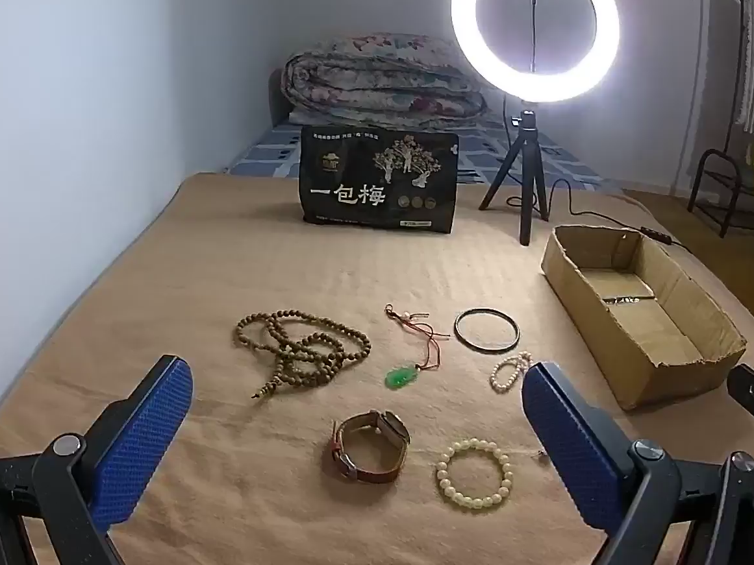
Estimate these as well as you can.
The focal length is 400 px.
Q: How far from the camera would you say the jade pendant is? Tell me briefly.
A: About 34.5 centimeters from the camera.
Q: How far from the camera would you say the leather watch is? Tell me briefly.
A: About 28.1 centimeters from the camera.
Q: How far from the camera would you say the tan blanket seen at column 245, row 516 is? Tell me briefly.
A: About 22.3 centimeters from the camera.
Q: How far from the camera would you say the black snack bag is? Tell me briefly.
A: About 58.7 centimeters from the camera.
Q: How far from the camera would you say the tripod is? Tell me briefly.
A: About 56.7 centimeters from the camera.
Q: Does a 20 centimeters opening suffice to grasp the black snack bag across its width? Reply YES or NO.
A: YES
